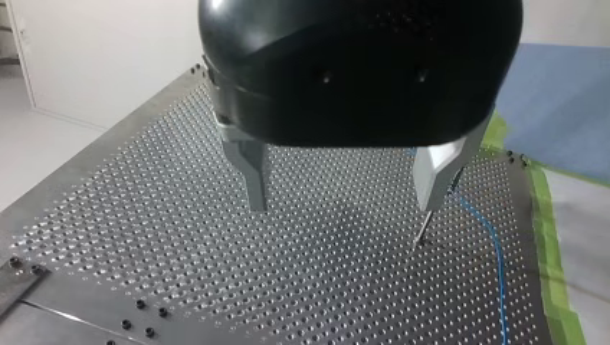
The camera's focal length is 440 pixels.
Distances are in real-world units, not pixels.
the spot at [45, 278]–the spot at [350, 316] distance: 15.4 inches
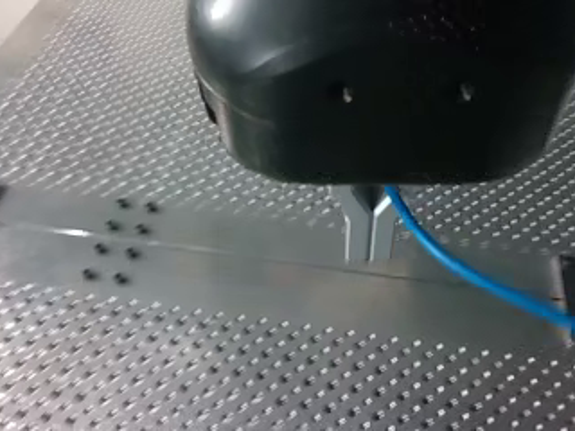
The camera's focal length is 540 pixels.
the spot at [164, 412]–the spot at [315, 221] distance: 9.3 inches
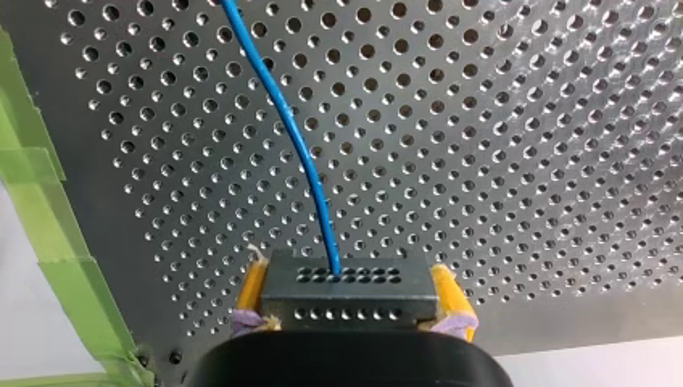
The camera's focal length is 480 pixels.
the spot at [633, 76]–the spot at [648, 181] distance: 3.2 inches
